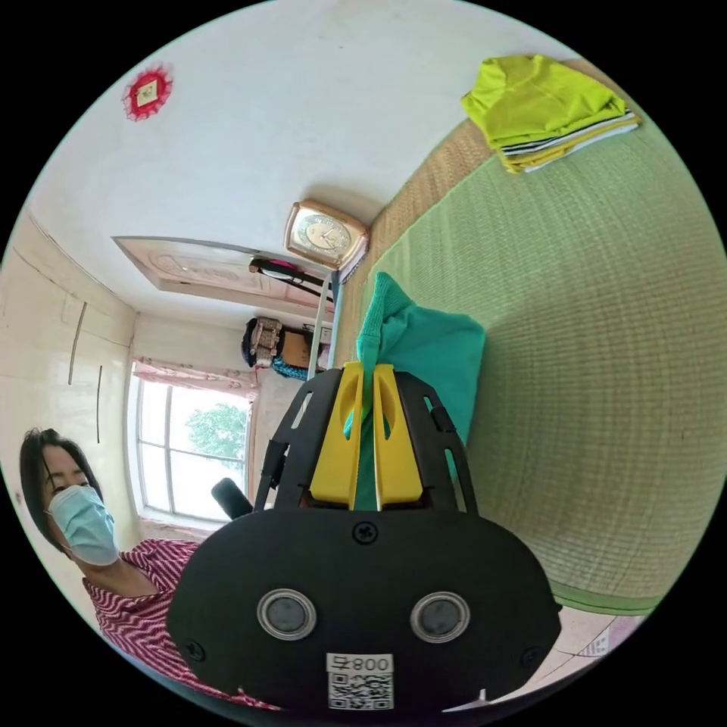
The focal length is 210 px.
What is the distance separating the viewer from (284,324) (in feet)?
7.769

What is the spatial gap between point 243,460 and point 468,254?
3.507 meters

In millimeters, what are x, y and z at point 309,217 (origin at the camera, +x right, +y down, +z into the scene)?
(-226, -677, 773)

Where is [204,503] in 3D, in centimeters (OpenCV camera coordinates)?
(-253.0, 215.2, 242.7)

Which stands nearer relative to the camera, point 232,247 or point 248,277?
point 232,247

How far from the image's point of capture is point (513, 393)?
0.245 metres

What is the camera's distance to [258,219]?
32.06 inches

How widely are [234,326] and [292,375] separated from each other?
110.5 centimetres

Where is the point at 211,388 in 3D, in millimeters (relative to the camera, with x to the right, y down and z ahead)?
(-1999, 242, 2412)

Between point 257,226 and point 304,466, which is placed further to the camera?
point 257,226

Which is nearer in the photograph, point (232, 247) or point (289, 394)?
point (232, 247)

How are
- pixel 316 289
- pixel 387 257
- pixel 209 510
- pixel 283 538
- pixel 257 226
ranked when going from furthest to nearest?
pixel 209 510 > pixel 316 289 > pixel 257 226 > pixel 387 257 > pixel 283 538

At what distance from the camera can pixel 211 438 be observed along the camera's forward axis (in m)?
2.570

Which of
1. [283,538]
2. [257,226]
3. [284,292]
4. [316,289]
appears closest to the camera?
[283,538]

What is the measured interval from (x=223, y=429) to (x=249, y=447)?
19.56 inches

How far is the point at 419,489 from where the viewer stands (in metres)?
0.060

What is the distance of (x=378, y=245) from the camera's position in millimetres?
748

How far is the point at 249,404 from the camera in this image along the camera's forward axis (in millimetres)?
2724

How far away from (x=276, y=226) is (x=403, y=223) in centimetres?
68.3

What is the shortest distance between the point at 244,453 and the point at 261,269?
2.717m

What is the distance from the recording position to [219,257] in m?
1.131

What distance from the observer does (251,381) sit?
2.658 meters

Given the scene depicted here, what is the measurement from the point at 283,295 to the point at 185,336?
1.793 meters
